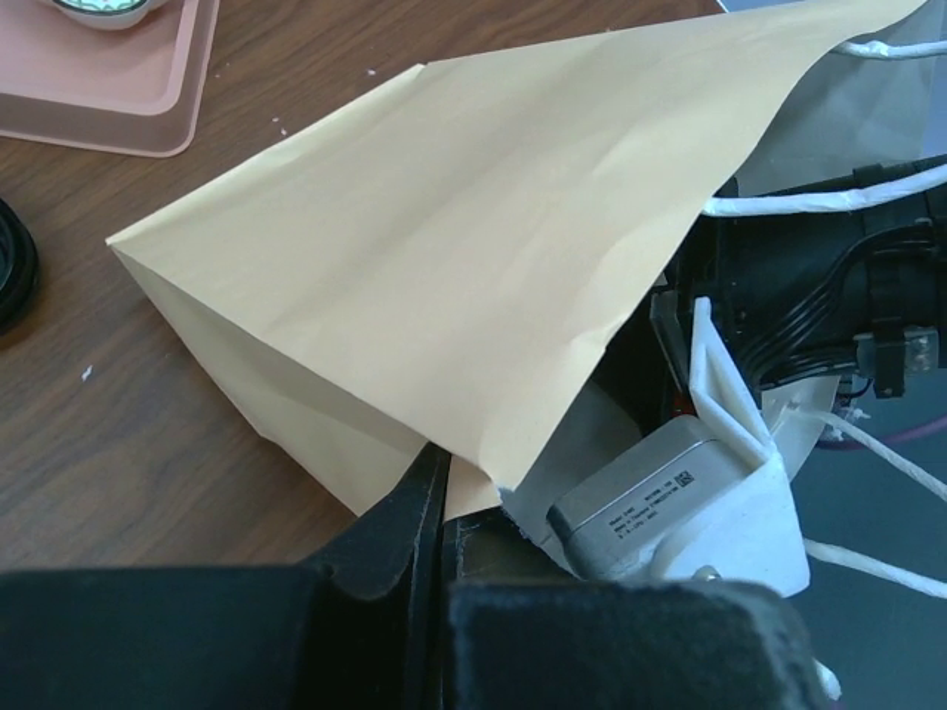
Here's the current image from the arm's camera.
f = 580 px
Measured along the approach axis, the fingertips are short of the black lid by 0.157 metres.
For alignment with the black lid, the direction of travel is left.
